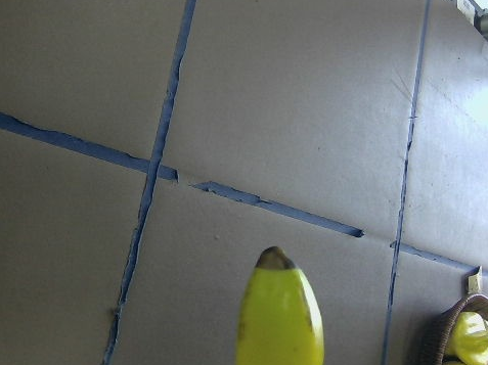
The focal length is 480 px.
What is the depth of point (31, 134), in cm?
31.3
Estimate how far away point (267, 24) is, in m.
0.468
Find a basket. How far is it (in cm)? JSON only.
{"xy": [433, 346], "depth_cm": 61.9}
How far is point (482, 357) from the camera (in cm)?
62.4
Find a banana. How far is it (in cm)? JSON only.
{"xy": [280, 325], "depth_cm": 14.2}
